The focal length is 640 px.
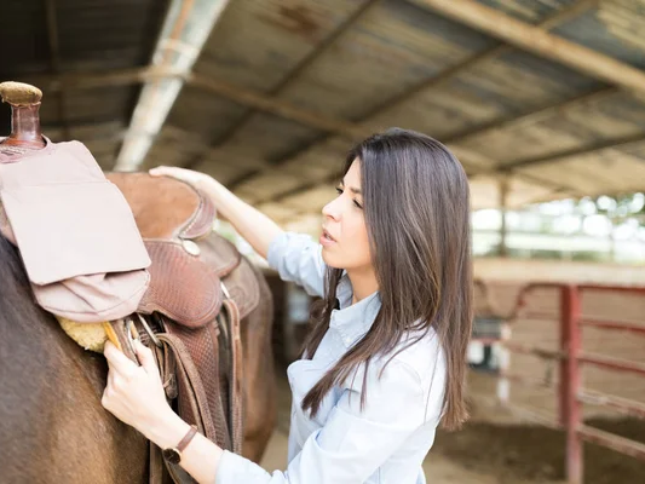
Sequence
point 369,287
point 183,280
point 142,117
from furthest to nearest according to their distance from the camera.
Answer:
point 142,117 > point 183,280 > point 369,287

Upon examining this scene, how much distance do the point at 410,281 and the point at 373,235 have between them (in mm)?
94

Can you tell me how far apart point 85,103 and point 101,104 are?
1.75ft

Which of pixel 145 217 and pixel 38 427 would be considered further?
pixel 145 217

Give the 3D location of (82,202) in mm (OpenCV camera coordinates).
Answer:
(-391, -64, 1053)

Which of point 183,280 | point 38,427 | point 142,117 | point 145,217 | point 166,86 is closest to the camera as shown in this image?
point 38,427

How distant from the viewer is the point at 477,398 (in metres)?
4.98

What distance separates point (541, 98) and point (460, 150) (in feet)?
7.96

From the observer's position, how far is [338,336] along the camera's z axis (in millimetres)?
1119

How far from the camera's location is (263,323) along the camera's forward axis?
1928 mm

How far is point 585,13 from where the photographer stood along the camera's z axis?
14.9 ft

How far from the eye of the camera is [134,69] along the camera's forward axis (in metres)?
8.53

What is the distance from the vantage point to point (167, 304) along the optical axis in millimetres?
1225

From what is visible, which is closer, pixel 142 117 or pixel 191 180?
pixel 191 180

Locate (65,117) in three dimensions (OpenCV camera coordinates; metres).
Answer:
(-3.95, -1.91, 9.93)

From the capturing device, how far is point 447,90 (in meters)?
6.89

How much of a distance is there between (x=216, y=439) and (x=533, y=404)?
505cm

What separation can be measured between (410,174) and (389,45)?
549cm

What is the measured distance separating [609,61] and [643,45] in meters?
0.30

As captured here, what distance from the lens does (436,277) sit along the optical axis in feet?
3.36

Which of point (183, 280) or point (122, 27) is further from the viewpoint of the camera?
point (122, 27)

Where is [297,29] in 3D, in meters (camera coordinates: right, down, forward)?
(-0.26, -2.14, 6.47)

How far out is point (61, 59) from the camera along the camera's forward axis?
731 cm
